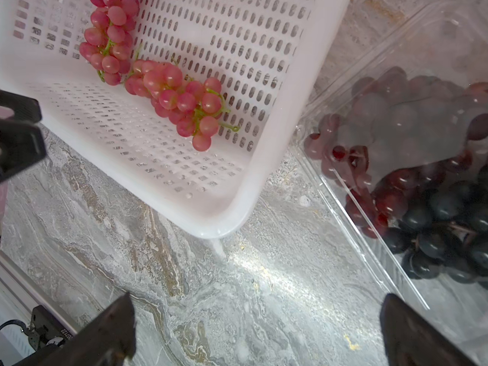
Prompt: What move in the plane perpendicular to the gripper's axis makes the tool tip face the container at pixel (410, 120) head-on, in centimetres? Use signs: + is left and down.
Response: -9.4, -4.4

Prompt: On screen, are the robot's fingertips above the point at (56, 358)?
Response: yes

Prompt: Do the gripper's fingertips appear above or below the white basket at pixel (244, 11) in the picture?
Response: below

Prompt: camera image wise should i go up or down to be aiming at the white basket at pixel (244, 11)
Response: up

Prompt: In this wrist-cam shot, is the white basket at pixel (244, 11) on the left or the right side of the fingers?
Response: left

